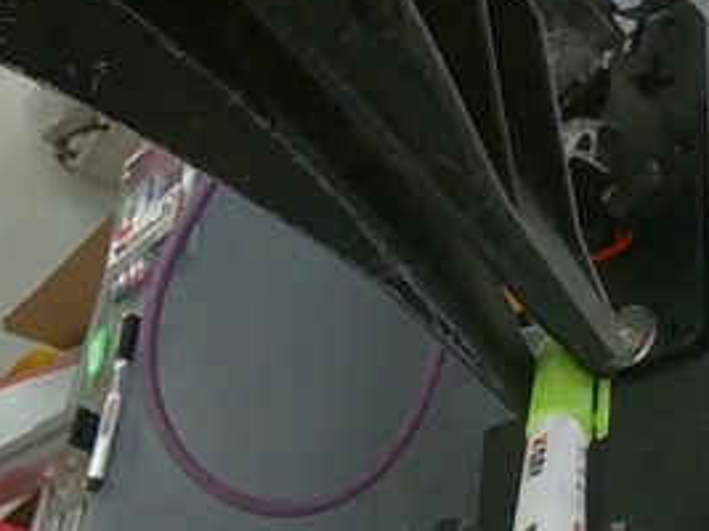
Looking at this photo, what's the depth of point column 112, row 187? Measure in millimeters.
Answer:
2967
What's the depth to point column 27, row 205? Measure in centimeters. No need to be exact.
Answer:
284
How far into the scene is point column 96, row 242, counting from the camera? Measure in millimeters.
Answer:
1328
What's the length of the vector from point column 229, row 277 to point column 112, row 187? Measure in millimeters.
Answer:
2211
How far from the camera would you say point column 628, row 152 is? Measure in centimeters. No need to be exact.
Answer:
49
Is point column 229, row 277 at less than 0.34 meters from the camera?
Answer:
no
